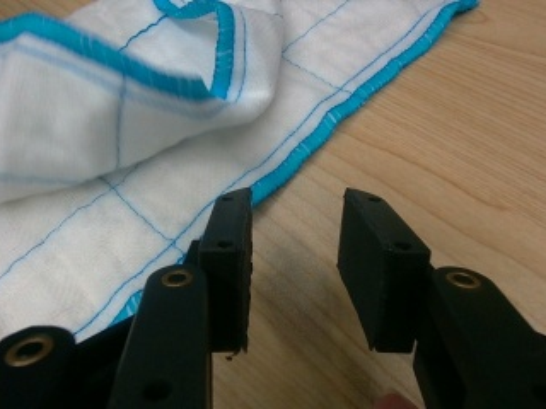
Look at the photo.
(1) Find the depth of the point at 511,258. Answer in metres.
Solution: 0.120m
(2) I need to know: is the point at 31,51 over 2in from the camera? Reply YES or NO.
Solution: YES
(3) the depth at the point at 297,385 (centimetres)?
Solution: 10.2cm
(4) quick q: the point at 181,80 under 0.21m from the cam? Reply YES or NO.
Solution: YES
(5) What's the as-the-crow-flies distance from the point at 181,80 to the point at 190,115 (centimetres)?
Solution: 1.3cm
